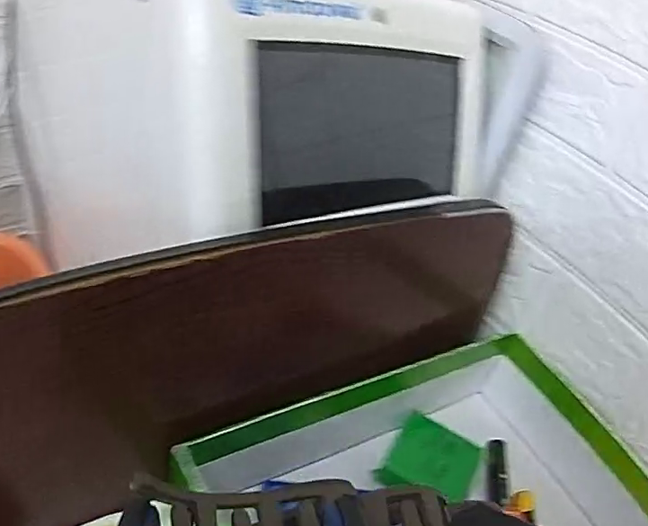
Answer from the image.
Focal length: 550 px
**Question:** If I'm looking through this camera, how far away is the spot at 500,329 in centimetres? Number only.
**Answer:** 41.7

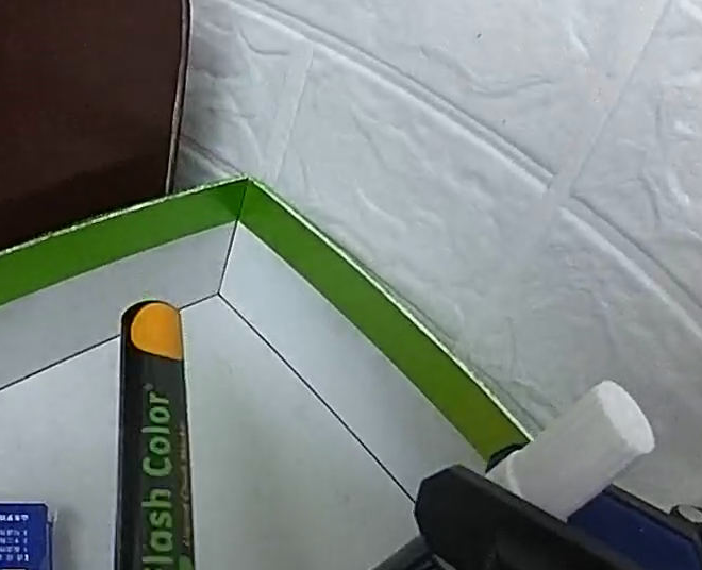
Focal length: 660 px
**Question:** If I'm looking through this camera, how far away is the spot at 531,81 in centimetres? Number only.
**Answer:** 18.4

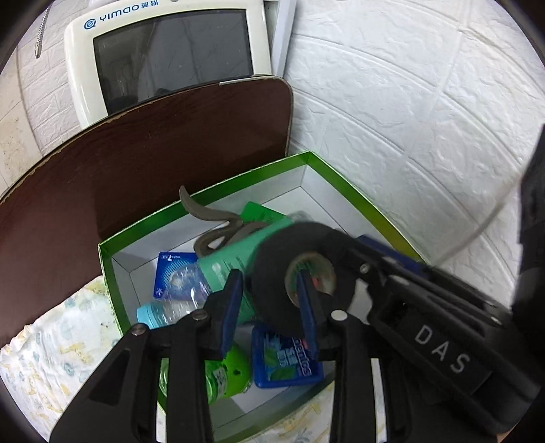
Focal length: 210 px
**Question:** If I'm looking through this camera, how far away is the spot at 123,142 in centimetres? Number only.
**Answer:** 12.0

